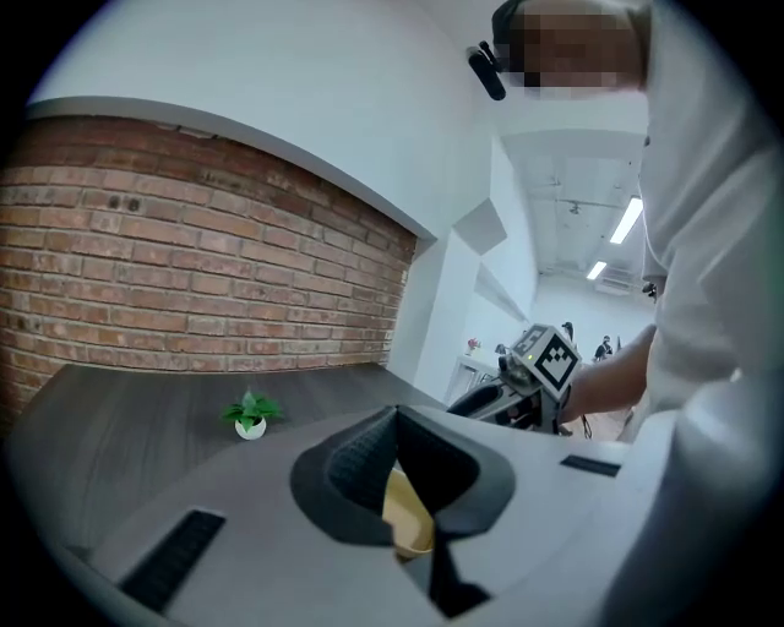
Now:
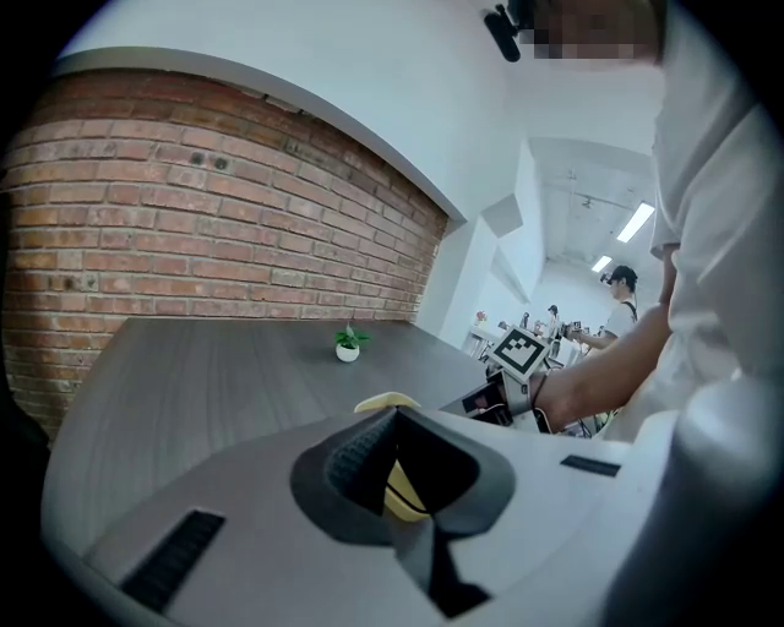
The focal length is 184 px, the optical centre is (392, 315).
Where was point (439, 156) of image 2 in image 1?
[386, 162]
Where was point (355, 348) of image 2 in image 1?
[262, 422]
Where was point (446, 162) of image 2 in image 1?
[397, 169]
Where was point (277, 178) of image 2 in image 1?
[187, 212]
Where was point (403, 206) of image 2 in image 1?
[352, 228]
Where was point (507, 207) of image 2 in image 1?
[486, 218]
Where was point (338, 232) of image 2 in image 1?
[264, 266]
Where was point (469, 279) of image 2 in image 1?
[448, 307]
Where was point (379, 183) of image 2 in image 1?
[315, 203]
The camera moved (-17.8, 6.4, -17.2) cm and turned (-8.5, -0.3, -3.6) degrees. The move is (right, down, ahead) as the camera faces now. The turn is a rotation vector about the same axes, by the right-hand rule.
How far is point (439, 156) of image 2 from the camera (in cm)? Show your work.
Same point in image 1: (386, 162)
Lens distortion: too large to triangulate
Depth by eye ≈ 61.5 cm
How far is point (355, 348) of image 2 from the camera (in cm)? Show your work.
Same point in image 1: (262, 422)
Lens distortion: too large to triangulate
Depth by eye ≈ 48.8 cm
